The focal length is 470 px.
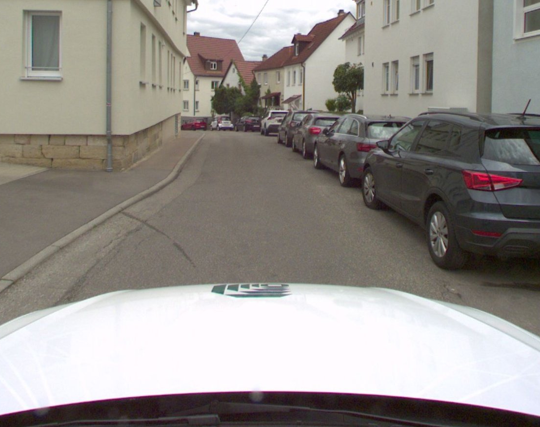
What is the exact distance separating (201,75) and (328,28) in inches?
1015

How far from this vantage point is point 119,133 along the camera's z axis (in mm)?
10056

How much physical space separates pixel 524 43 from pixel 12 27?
10.9 meters

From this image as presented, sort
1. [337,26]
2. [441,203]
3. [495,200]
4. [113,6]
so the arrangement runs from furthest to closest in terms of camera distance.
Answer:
[337,26]
[113,6]
[441,203]
[495,200]

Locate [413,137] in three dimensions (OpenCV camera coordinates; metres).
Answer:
(1.78, -0.94, 5.92)

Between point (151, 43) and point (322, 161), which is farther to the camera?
point (151, 43)

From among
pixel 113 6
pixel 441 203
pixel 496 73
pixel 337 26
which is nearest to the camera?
pixel 441 203

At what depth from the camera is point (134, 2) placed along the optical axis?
9889 millimetres

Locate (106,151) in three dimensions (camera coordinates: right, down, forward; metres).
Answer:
(-3.64, -1.35, 10.28)

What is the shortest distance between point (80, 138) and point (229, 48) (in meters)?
62.4

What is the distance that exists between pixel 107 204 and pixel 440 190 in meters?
4.79

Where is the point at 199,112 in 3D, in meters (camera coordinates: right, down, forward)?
(-9.71, -13.41, 63.00)

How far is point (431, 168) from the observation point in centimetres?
509

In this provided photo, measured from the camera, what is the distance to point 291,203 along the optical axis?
25.0 feet

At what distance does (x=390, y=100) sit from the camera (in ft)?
61.1

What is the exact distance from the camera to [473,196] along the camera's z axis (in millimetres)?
4427

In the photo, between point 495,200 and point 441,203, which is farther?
point 441,203

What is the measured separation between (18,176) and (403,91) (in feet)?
43.5

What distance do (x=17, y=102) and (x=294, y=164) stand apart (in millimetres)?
6920

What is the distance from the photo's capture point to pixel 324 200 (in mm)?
7922

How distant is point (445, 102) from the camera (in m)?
13.9

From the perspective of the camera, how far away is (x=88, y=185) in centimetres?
856

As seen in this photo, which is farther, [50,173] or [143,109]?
[143,109]
